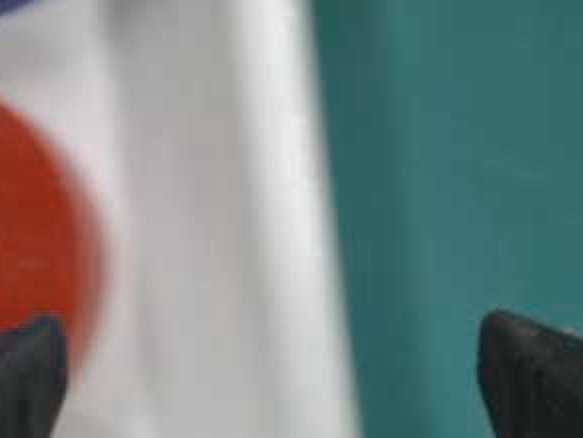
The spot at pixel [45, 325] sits 164 mm from the camera.
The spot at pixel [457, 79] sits 241 mm from the camera.
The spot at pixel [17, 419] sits 151 mm from the camera.
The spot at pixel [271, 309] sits 200 mm from the camera.
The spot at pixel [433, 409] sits 235 mm from the camera.
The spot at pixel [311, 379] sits 197 mm from the camera.
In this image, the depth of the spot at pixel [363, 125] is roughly 242 mm.
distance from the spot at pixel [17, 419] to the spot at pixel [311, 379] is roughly 59 mm
